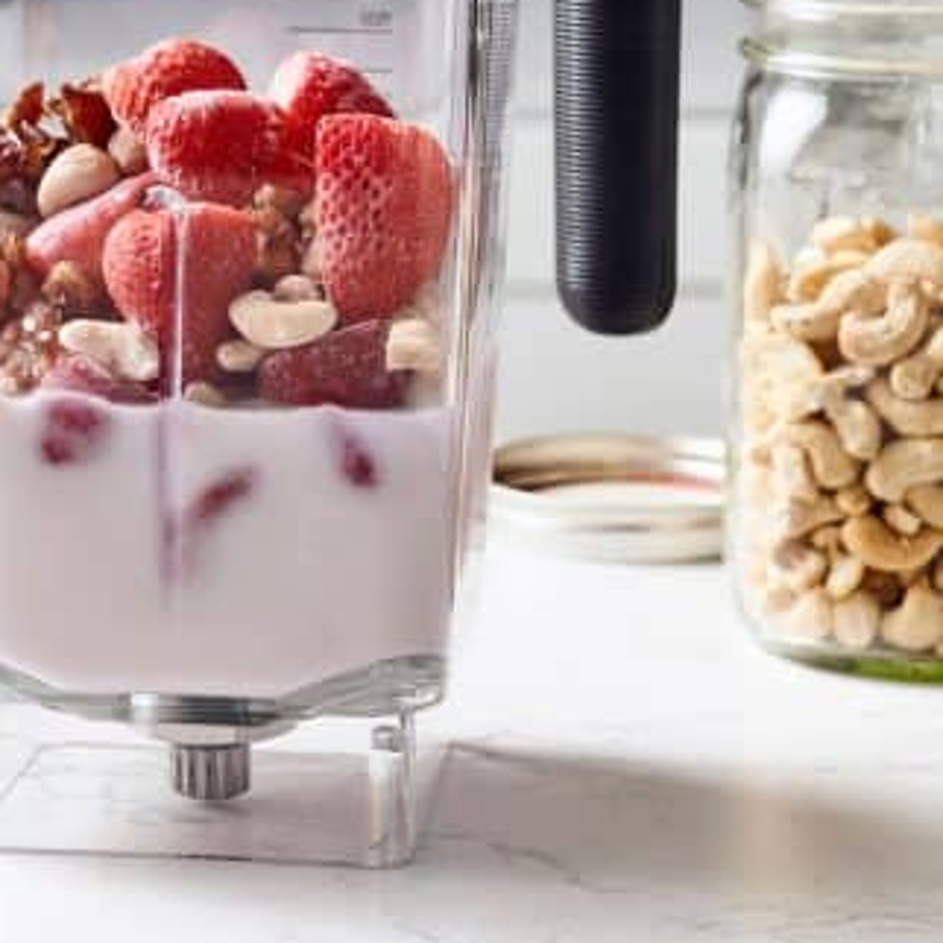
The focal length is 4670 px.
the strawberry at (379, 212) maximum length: 4 cm.
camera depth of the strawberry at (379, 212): 94 cm.
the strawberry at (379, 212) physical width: 3 cm.
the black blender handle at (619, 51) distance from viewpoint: 101 cm.
